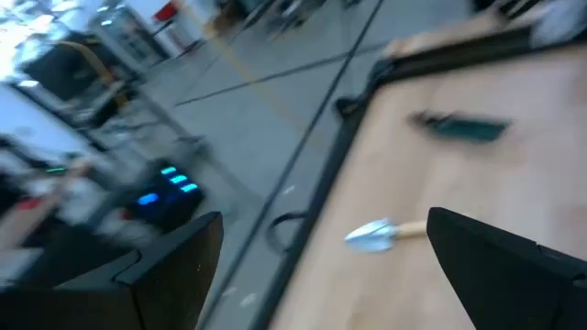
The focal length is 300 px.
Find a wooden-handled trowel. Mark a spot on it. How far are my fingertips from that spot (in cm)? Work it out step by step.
Where the fingertips would meet: pixel (323, 219), depth: about 11.0 cm
Wooden-handled trowel: pixel (381, 233), depth: about 41.8 cm
Ahead = object depth - fingertip depth = 41.8 - 11.0 = 30.8 cm
Right of the fingertips: about 11.0 cm
Down from the fingertips: about 7.4 cm
Total distance = sqrt(ahead^2 + right^2 + down^2) = sqrt(30.8^2 + 11.0^2 + 7.4^2) = 33.5 cm
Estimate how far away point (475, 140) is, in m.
0.433
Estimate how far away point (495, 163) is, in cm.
39.4
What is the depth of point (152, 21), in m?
4.484
